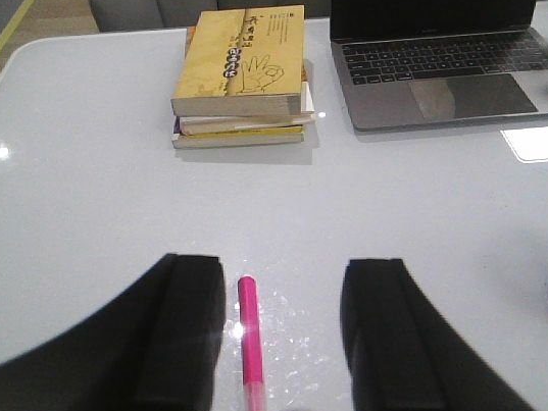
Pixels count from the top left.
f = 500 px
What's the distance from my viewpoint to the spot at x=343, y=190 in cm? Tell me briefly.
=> Maybe 52.9 cm.
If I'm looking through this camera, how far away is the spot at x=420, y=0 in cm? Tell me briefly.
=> Depth: 69.5 cm.
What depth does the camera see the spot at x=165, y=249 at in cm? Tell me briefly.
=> Approximately 48.8 cm.
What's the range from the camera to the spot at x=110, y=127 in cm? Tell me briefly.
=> Close to 62.3 cm.
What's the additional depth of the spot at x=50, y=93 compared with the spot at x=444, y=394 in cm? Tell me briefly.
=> Around 60.8 cm, I think.
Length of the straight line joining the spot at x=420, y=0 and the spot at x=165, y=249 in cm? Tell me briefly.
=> Best guess: 50.1 cm.
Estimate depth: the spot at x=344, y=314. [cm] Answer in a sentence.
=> The depth is 10.8 cm.
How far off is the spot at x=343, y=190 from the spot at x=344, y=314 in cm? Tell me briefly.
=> Approximately 42.7 cm.
